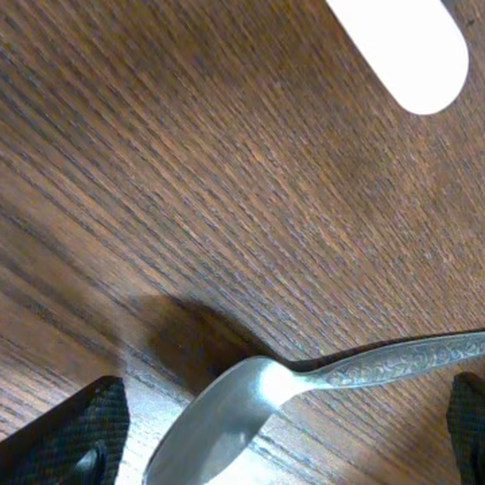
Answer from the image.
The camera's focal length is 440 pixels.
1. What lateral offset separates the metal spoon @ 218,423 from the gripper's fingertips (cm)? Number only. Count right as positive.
-1.7
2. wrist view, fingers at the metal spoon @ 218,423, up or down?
down
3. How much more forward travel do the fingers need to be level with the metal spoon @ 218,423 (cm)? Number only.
0.9
